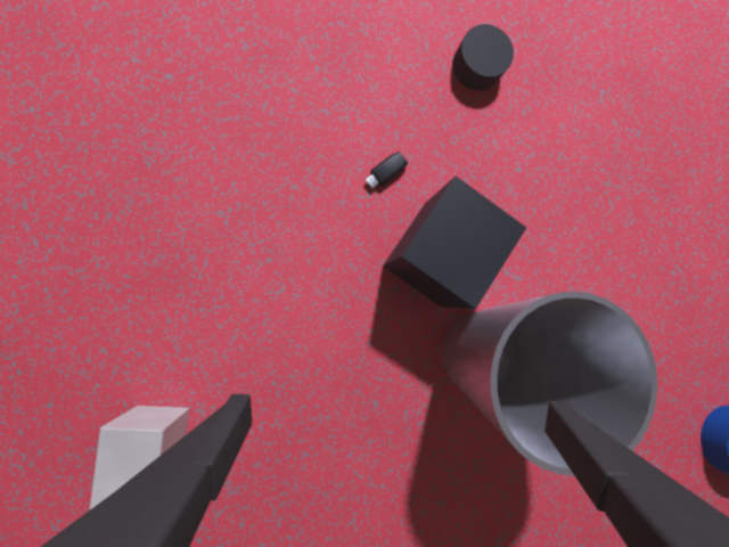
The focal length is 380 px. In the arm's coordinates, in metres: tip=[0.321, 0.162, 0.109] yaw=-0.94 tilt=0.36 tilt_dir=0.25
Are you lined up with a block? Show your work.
Block: at (456, 246)
Going straight down, the gripper lands at: (353, 352)
Error right in the image ≈ 0.050 m
Error up in the image ≈ 0.066 m
Image right, in the arm's axes = (cos(yaw), sin(yaw)) = (cos(-0.94), sin(-0.94)) = (0.590, -0.808)
Image up, in the arm's axes = (-sin(yaw), cos(yaw)) = (0.808, 0.590)
Move = error right * image right + error up * image up = 0.050 * (0.590, -0.808) + 0.066 * (0.808, 0.590) = (0.083, -0.001) m
New position = tip + move = (0.321, 0.162) + (0.083, -0.001) = (0.404, 0.161) m
Distance to move = sqrt(0.083^2 + (-0.001)^2) = 0.083 m
Lined up (within 0.02 m)? 0.083 >= 0.02, so no
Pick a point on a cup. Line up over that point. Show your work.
Cup: at (555, 366)
Going straight down, the gripper lands at: (353, 352)
Error right in the image ≈ 0.121 m
Error up in the image ≈ -0.003 m
Image right, in the arm's axes = (cos(yaw), sin(yaw)) = (cos(-0.94), sin(-0.94)) = (0.590, -0.808)
Image up, in the arm's axes = (-sin(yaw), cos(yaw)) = (0.808, 0.590)
Move = error right * image right + error up * image up = 0.121 * (0.590, -0.808) + (-0.003) * (0.808, 0.590) = (0.069, -0.100) m
New position = tip + move = (0.321, 0.162) + (0.069, -0.100) = (0.390, 0.062) m
Distance to move = sqrt(0.069^2 + (-0.100)^2) = 0.121 m
Already lined up (within 0.02 m)? 0.121 >= 0.02, so no
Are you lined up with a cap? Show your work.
Cap: at (482, 57)
Going straight down, the gripper lands at: (353, 352)
Error right in the image ≈ 0.083 m
Error up in the image ≈ 0.207 m
Image right, in the arm's axes = (cos(yaw), sin(yaw)) = (cos(-0.94), sin(-0.94)) = (0.590, -0.808)
Image up, in the arm's axes = (-sin(yaw), cos(yaw)) = (0.808, 0.590)
Move = error right * image right + error up * image up = 0.083 * (0.590, -0.808) + 0.207 * (0.808, 0.590) = (0.216, 0.055) m
New position = tip + move = (0.321, 0.162) + (0.216, 0.055) = (0.537, 0.217) m
Distance to move = sqrt(0.216^2 + 0.055^2) = 0.223 m
Lined up (within 0.02 m)? 0.223 >= 0.02, so no
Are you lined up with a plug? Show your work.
Plug: at (386, 170)
Going straight down, the gripper lands at: (353, 352)
Error right in the image ≈ 0.018 m
Error up in the image ≈ 0.125 m
Image right, in the arm's axes = (cos(yaw), sin(yaw)) = (cos(-0.94), sin(-0.94)) = (0.590, -0.808)
Image up, in the arm's axes = (-sin(yaw), cos(yaw)) = (0.808, 0.590)
Move = error right * image right + error up * image up = 0.018 * (0.590, -0.808) + 0.125 * (0.808, 0.590) = (0.112, 0.059) m
New position = tip + move = (0.321, 0.162) + (0.112, 0.059) = (0.433, 0.221) m
Distance to move = sqrt(0.112^2 + 0.059^2) = 0.127 m
Lined up (within 0.02 m)? 0.127 >= 0.02, so no
